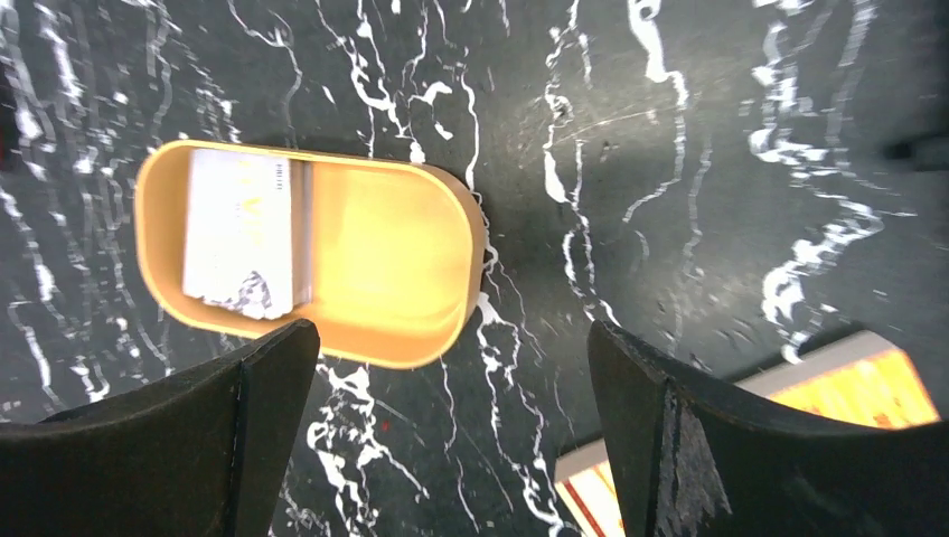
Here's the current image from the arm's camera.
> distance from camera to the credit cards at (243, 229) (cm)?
26.3 cm
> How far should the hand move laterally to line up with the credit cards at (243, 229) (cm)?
left 11.7 cm
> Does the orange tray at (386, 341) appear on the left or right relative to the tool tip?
left
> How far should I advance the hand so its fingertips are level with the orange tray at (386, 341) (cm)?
6.2 cm
